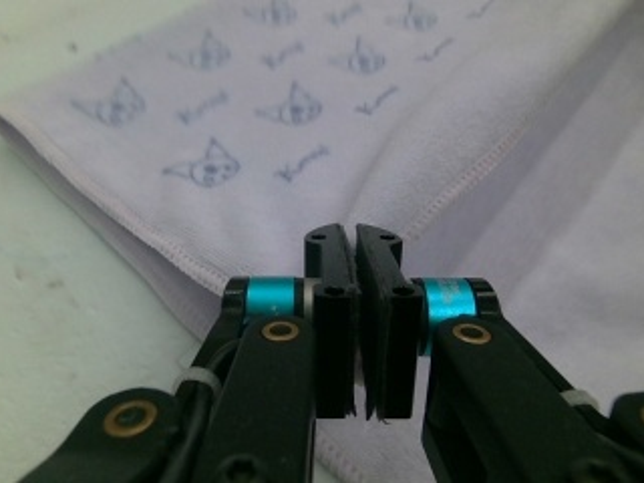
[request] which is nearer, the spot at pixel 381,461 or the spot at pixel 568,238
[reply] spot at pixel 381,461
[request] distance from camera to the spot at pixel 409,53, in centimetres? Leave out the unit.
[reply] 23.3
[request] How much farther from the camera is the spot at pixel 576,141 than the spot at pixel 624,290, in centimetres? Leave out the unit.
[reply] 4.3
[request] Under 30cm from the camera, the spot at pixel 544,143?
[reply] Yes
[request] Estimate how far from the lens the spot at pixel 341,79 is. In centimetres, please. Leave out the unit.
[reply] 22.1
